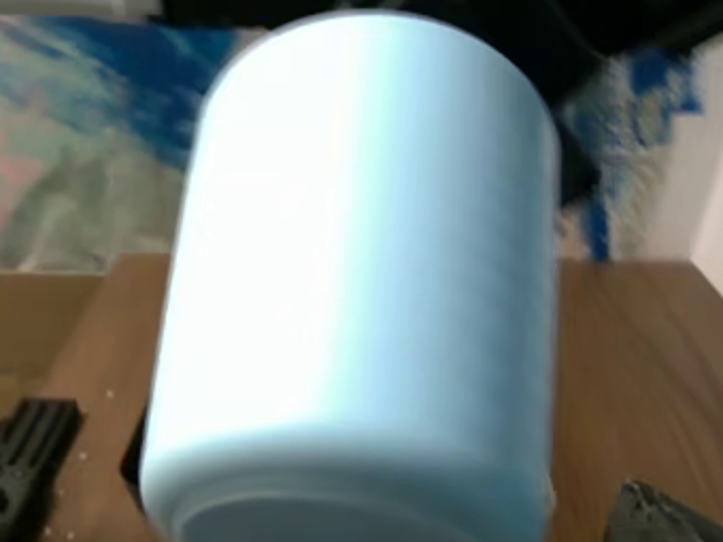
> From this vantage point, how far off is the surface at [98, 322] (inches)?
32.6 in
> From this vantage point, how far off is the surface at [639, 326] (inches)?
34.7 in
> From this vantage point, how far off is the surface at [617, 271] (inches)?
39.4 in
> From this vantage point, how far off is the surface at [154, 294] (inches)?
35.3 in
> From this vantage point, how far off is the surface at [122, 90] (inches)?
35.6 in
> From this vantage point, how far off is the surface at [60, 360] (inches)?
29.9 in
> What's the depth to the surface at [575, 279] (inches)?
38.5 in
